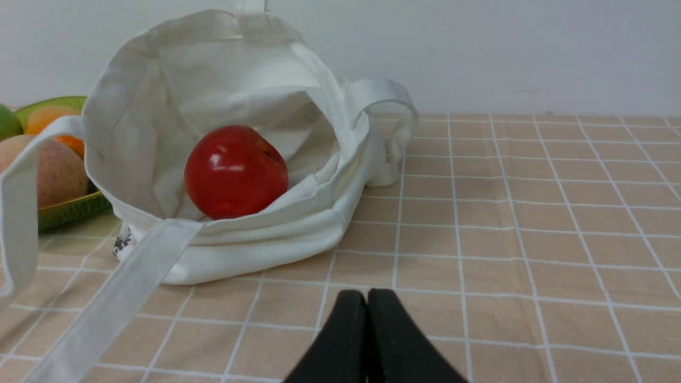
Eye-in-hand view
Query: Please estimate how far the spot at (x=451, y=230) lies from the spot at (x=155, y=41). (in inches) Answer in JSON.
Result: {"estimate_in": 11.3}
Query: Does the gap between the lens and the spot at (x=607, y=149) exceed 10 inches? Answer in JSON.
Result: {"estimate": true}
Query: What's the camera's distance to the spot at (x=326, y=300), in inches? Answer in JSON.
Result: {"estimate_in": 13.5}
Query: distance camera the spot at (x=648, y=177)
(in inches) Answer in JSON.
Result: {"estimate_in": 18.3}
